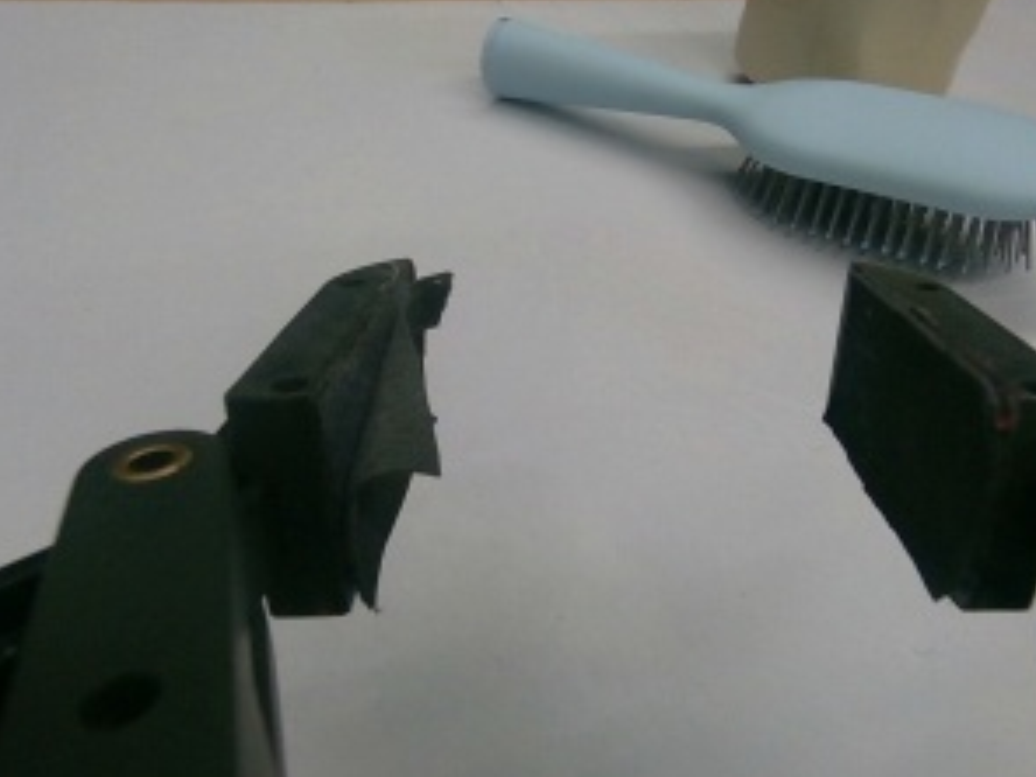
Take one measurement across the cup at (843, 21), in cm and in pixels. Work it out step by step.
Actual span: about 9.7 cm
Edge pixels: (743, 21), (978, 21)
Span in pixels = 978 - 743 = 235 px
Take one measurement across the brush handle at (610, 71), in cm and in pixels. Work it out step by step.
Actual span: about 2.2 cm
Edge pixels: (601, 107), (617, 50)
Span in pixels = sqrt((617 - 601)^2 + (107 - 50)^2) = 59 px
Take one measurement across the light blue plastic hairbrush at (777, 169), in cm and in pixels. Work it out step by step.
Actual span: about 5.0 cm
Edge pixels: (768, 219), (795, 81)
Span in pixels = sqrt((795 - 768)^2 + (219 - 81)^2) = 141 px
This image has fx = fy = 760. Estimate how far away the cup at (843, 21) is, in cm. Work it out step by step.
Depth = focal length * actual span / span in pixels = 760 * 9.7 / 235 = 31.4 cm
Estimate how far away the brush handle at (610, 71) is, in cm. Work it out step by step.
Depth = focal length * actual span / span in pixels = 760 * 2.2 / 59 = 28.3 cm
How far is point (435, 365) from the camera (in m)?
0.197
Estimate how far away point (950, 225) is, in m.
0.264
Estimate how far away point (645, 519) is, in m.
0.169
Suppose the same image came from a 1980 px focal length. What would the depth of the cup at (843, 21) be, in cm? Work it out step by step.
Depth = focal length * actual span / span in pixels = 1980 * 9.7 / 235 = 81.7 cm
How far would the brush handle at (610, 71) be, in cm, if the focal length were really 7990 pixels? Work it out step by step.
Depth = focal length * actual span / span in pixels = 7990 * 2.2 / 59 = 297.9 cm
